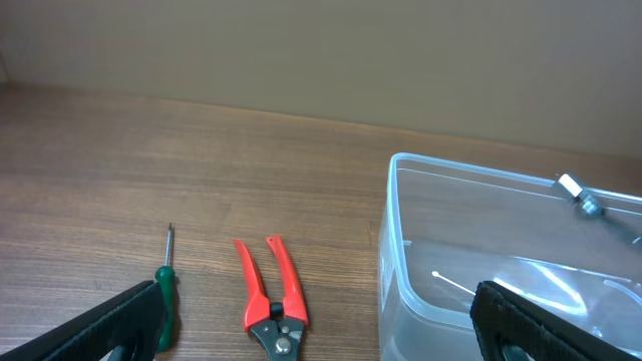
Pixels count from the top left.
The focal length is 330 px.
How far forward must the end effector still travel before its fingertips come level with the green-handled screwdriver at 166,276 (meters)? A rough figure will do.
Around 0.14 meters.

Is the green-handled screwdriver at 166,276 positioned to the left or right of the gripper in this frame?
Left.

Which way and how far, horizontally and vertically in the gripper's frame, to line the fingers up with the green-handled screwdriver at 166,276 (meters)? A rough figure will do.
Left by 0.13 meters and down by 0.12 meters.

